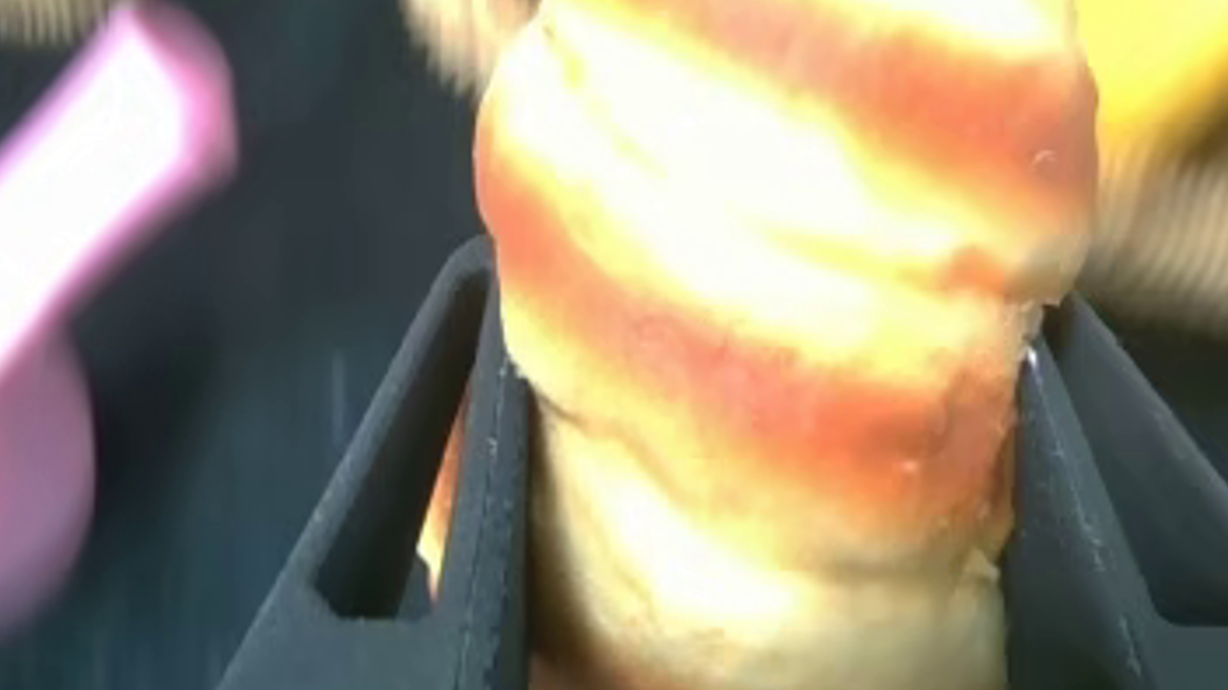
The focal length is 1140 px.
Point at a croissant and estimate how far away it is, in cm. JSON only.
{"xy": [788, 124], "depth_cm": 8.3}
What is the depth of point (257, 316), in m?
0.266
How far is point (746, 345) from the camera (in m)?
0.085
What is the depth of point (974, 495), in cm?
9.2
